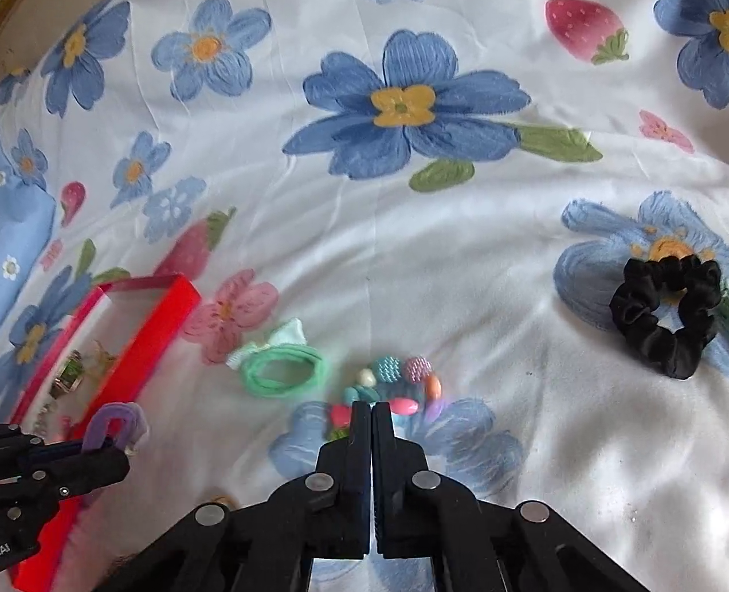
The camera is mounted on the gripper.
- Work out how far the spot at <379, 75> is from the camera's viewpoint. Tell me briefly.
- Close to 382 mm.
- Is it the case that the spot at <487, 195> lies farther from the camera than the spot at <647, 389>? (Y/N)
- Y
- Is the spot at <357, 122> more in the foreground than the spot at <545, 369>? (Y/N)
- N
- What's the distance from my viewpoint to the spot at <216, 465>? Tell me briefly.
- Looks like 156 mm.
